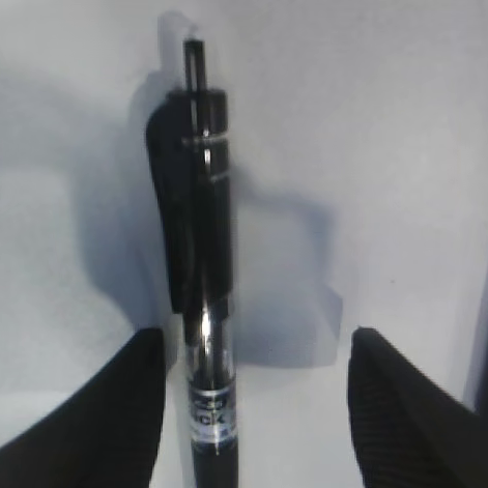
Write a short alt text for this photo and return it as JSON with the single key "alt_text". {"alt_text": "A clicker pen lying on a pale surface, with two dark gripper fingers at the bottom of the view"}
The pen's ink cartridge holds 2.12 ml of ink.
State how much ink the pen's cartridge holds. 2.12 ml
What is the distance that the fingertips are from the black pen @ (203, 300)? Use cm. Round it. 2
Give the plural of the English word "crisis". Crises
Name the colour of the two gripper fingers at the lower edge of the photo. Black
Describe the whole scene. A black pen with a clip and a clear section lies upright in the frame on a pale, bluish-white surface. Two dark gripper fingers reach in from the bottom, one on each side of the pen, and soft shadows fall across the surface. The picture is somewhat blurry.
